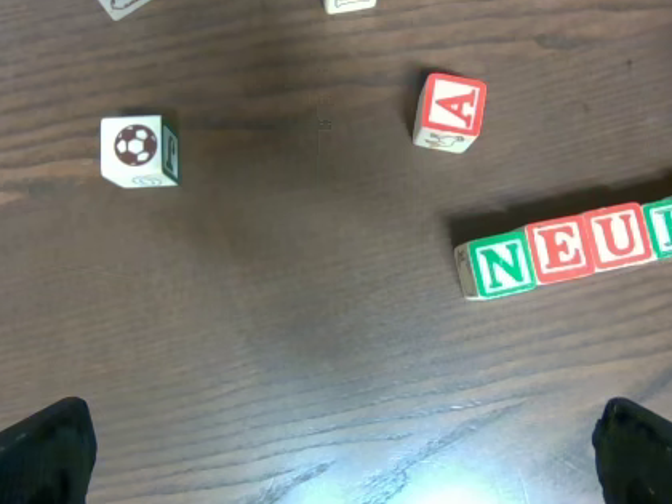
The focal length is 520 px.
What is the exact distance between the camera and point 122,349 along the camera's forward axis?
10.85 inches

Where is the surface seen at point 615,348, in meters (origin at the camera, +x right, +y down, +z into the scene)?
(0.150, 0.052, 0.278)

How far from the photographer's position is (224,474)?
270mm

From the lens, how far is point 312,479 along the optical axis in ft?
0.886

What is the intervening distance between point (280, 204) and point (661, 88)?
0.227 m

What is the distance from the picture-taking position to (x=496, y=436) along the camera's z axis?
273 millimetres

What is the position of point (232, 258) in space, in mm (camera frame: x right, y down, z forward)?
(-55, 3, 281)

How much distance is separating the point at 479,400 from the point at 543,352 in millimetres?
43

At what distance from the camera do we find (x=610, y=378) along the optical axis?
0.906 ft

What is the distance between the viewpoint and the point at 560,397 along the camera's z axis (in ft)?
0.902

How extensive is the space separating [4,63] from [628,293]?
1.213 ft

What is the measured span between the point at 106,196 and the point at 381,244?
0.152 meters

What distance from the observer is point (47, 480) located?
0.086 m

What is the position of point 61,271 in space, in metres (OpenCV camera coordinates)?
(-0.147, 0.010, 0.279)

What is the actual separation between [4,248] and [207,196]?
113 millimetres

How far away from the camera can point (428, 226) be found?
28.3 centimetres

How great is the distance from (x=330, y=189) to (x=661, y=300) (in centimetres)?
19.0

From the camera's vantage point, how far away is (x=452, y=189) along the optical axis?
285 mm
